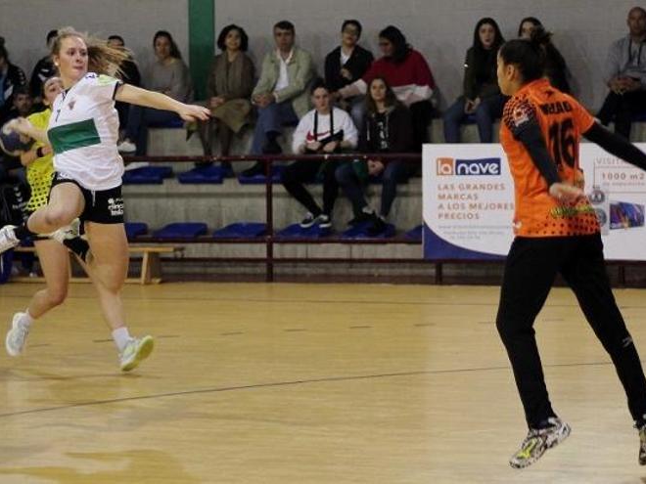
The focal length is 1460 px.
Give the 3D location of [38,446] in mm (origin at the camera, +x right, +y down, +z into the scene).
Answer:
(-1322, 951, 6768)

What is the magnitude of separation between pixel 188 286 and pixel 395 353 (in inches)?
230

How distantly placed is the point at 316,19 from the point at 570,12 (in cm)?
328

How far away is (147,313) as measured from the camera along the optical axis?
12801mm

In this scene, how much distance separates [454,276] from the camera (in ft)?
52.8

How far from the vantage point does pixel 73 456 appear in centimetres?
652

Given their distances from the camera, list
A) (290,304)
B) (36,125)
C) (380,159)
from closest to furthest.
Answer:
(36,125), (290,304), (380,159)

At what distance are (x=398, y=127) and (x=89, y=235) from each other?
7.75 metres

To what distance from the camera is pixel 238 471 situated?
20.2 feet

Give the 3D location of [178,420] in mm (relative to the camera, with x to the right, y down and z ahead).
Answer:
(-733, 910, 7405)

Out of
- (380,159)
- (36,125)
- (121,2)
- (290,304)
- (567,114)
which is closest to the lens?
(567,114)

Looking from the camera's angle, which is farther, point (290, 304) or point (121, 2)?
point (121, 2)

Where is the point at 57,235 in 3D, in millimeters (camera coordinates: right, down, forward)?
(-1727, -45, 9462)

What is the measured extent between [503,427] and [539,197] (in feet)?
5.09

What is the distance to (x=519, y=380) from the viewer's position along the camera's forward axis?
611 cm

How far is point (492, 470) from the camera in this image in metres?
6.15

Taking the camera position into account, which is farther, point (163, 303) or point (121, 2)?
point (121, 2)

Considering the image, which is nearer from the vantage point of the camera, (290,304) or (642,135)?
(290,304)

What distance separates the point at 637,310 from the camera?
41.7ft

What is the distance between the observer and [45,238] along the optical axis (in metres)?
9.66

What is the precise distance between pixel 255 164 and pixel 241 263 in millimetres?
1182

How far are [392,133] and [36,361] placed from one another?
7.28 meters

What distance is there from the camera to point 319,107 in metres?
16.6
